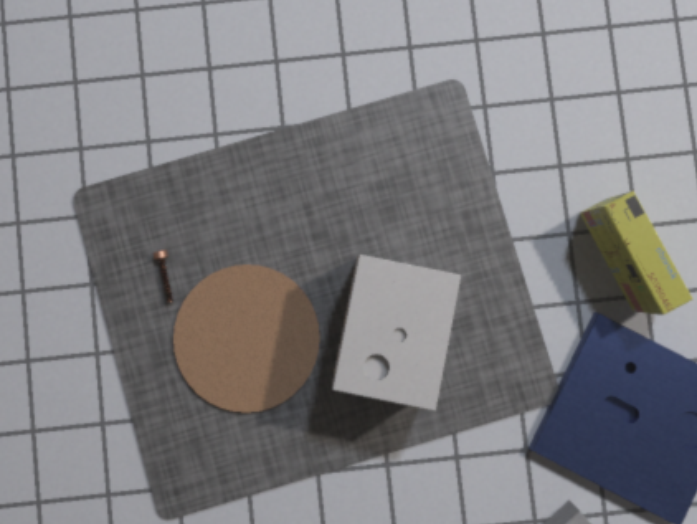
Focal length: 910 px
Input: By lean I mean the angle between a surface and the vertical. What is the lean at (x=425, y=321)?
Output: About 90°
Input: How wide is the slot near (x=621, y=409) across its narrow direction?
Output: About 11 mm
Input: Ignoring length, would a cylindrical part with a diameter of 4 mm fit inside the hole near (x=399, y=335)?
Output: Yes
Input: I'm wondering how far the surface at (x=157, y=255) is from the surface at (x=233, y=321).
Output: About 66 mm
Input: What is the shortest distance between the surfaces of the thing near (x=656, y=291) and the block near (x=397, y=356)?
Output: About 99 mm
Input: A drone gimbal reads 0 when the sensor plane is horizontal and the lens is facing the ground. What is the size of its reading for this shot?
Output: About 1°
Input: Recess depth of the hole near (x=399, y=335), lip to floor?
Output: About 4 mm
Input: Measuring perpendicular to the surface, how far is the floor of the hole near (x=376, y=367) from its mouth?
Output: About 7 mm
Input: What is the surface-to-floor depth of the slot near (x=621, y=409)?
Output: About 8 mm
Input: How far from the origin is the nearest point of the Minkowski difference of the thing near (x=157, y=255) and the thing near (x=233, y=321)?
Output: About 6 mm
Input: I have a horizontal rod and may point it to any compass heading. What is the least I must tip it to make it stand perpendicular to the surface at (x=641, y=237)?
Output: About 90°
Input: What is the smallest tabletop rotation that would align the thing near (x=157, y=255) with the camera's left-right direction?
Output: About 77°
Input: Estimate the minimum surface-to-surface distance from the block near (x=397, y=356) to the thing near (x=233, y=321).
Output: About 13 mm
